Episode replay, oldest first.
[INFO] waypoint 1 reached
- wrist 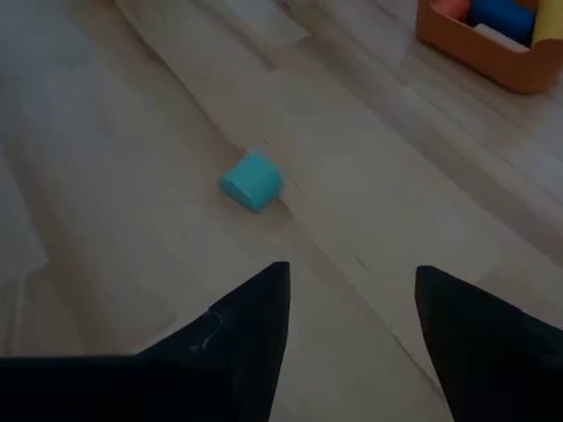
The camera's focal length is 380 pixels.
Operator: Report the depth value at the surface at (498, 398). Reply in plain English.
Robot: About 2.5in from the camera.
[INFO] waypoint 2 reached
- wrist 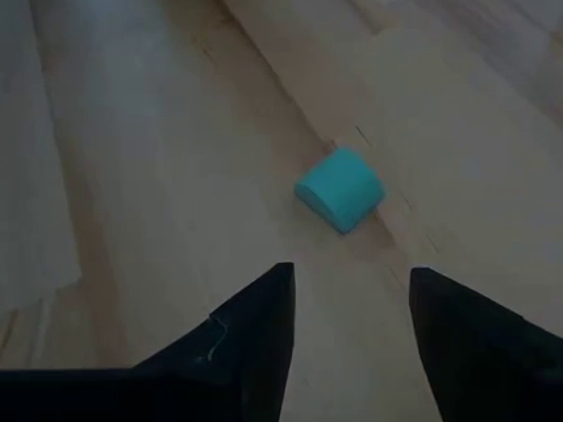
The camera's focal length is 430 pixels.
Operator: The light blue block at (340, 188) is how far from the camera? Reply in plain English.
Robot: About 7.8in from the camera.
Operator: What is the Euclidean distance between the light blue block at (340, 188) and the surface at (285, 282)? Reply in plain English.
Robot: They're about 4.4in apart.
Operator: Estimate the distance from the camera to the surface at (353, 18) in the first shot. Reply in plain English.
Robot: Maybe 15.4in.
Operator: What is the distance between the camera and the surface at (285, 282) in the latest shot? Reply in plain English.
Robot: About 3.7in from the camera.
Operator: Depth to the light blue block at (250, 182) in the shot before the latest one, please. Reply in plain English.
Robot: Roughly 10.0in from the viewpoint.
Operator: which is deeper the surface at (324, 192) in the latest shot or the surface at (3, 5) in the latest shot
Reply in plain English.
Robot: The more distant is the surface at (3, 5) in the latest shot.
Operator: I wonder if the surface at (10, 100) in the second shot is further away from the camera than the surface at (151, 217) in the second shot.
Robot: yes
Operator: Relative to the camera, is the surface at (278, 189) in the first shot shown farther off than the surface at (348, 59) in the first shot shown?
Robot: no
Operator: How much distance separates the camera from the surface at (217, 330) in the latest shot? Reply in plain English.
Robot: 2.8in.
